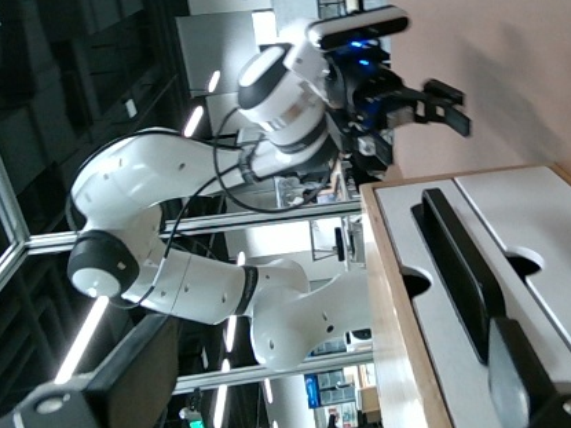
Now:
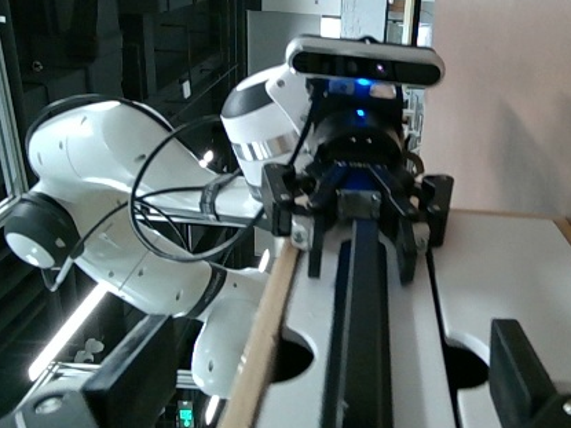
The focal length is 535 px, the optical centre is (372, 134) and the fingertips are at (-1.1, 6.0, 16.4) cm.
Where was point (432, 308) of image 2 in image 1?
[489, 236]
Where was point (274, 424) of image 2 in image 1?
[427, 315]
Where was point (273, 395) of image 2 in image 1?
[417, 302]
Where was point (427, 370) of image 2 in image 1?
[502, 271]
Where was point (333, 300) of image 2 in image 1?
[424, 241]
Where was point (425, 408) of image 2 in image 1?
[511, 289]
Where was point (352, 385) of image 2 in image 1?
[477, 273]
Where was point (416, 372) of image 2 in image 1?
[496, 272]
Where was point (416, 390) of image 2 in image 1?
[501, 281]
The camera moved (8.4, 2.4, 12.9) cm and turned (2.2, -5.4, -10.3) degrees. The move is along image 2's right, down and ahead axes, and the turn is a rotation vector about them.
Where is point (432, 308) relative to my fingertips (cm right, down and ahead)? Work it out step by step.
Same point in image 1: (489, 236)
Lens distortion: small
With the camera's turn undone = (489, 236) rotated by (-2.2, 5.4, 10.3) degrees = (521, 285)
Disparity in x = 521 − 432 = 89 px
Pixels from centre = 521 − 372 = 149 px
Depth = (focal length × move right − pixels from centre × move ahead) / disparity = (535 × 8.4 − 149 × 12.9) / 89 = (4494 − 1922.1) / 89 = 2571.9 / 89 = 28.9 cm
Right of the camera = (x − centre x) × depth / focal length = (432 − 372) × 28.9 / 535 = 3.2 cm
Down from the camera = (y − centre y) × depth / focal length = (308 − 134) × 28.9 / 535 = 9.4 cm
Offset = (right, down, depth) − fingertips = (3.2, 9.4, 28.9) − (-1.1, 6.0, 16.4) = (4.3, 3.4, 12.5) cm
Between the fingers? no
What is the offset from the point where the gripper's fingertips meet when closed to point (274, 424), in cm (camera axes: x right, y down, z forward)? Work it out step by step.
Same point in image 1: (427, 315)
Lens distortion: small
With the camera's turn undone = (427, 315) rotated by (-2.2, 5.4, 10.3) degrees = (443, 352)
Disparity in x = 443 − 274 = 169 px
Pixels from centre = 443 − 372 = 71 px
Depth = (focal length × move right − pixels from centre × move ahead) / disparity = (535 × 8.4 − 71 × 12.9) / 169 = (4494 − 915.9) / 169 = 3578.1 / 169 = 21.2 cm
Right of the camera ≈ -3.9 cm
Down from the camera ≈ 11.7 cm
Offset = (right, down, depth) − fingertips = (-3.9, 11.7, 21.2) − (-1.1, 6.0, 16.4) = (-2.8, 5.7, 4.8) cm
Between the fingers? no
